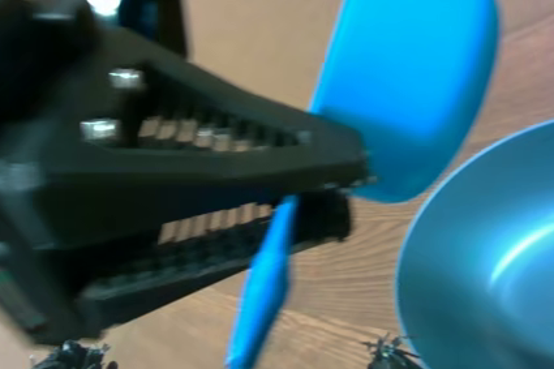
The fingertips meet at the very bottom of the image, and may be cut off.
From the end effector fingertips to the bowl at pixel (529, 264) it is 260 millimeters.
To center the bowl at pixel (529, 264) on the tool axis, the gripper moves 189 millimeters right and 73 millimeters down.
